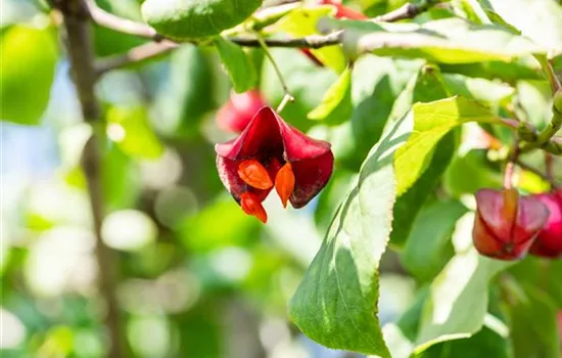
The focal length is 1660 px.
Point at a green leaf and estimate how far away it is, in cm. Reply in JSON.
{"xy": [437, 41], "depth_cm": 21.3}
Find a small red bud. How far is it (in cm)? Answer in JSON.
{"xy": [507, 223], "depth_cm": 25.0}
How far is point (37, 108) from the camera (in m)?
0.318
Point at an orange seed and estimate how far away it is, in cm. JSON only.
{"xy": [284, 183], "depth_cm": 22.8}
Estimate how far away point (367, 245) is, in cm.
21.2
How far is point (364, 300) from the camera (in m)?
0.211
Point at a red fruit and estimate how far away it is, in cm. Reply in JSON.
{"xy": [273, 163], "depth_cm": 23.3}
